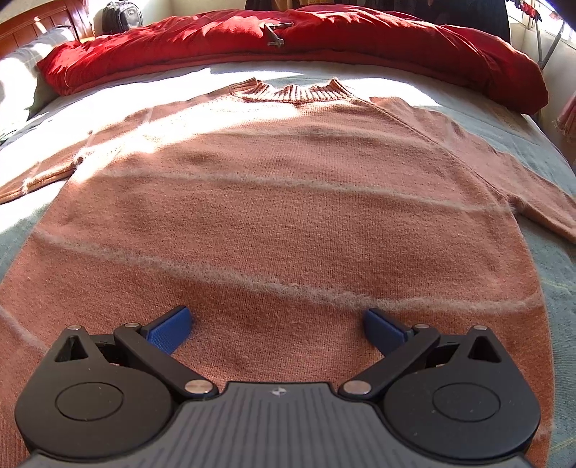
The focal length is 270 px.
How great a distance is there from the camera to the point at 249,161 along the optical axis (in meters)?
0.23

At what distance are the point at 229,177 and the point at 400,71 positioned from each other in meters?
0.53

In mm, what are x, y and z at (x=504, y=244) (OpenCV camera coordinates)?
(185, -2, 163)

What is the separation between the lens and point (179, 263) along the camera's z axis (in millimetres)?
167

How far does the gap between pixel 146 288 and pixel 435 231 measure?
0.20 metres

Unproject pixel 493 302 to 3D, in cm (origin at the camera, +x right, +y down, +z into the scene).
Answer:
(14.5, 3.7, 13.6)

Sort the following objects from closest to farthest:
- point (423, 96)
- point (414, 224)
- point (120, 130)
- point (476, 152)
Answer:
point (414, 224) → point (476, 152) → point (120, 130) → point (423, 96)

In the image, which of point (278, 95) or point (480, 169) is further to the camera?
point (278, 95)

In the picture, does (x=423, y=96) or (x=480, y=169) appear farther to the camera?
(x=423, y=96)

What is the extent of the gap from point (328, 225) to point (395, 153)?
122 mm

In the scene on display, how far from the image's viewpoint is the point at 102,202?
21.5 centimetres

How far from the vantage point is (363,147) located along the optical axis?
0.796 feet

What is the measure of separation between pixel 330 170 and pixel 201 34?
63.4 cm

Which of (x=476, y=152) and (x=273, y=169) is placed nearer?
(x=273, y=169)

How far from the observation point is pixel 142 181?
22.3 centimetres

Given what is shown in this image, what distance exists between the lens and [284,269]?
0.16 meters

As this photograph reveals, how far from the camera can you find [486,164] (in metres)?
0.24

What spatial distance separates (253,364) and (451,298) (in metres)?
0.13

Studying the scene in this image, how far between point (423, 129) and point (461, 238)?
17.7 cm

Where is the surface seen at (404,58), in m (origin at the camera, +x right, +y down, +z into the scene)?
(0.295, -0.448, 0.468)

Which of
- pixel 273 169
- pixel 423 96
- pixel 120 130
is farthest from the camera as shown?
pixel 423 96

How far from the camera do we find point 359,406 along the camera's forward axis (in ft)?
0.17

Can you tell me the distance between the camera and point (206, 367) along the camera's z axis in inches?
5.12
